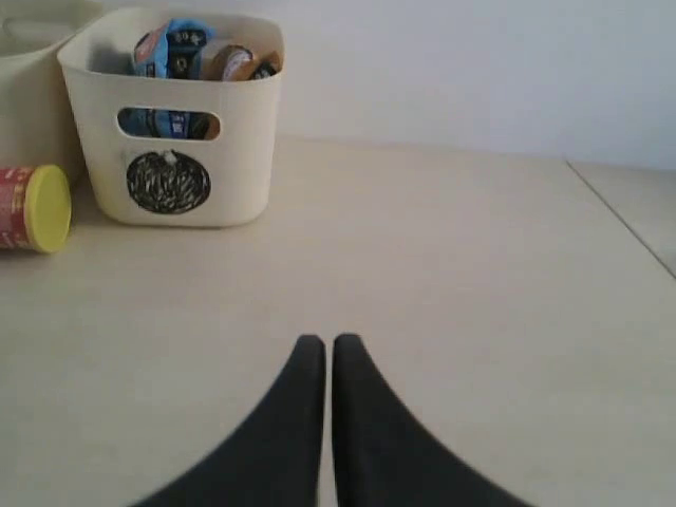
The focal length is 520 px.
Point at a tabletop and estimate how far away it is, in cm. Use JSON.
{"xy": [626, 219], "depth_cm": 58.7}
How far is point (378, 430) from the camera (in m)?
0.077
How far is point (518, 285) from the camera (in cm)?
45.8
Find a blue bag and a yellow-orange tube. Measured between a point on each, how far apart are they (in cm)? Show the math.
Blue bag: at (174, 48), depth: about 51.1 cm
Yellow-orange tube: at (32, 207), depth: about 39.5 cm
Offset across the image: about 17.6 cm
Depth offset = 51.1 - 39.5 = 11.6 cm
Total distance = sqrt(offset across the image^2 + depth offset^2) = sqrt(17.6^2 + 11.6^2) = 21.1 cm
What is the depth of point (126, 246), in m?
0.451
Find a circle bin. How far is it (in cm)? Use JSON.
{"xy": [174, 120], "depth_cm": 45.6}
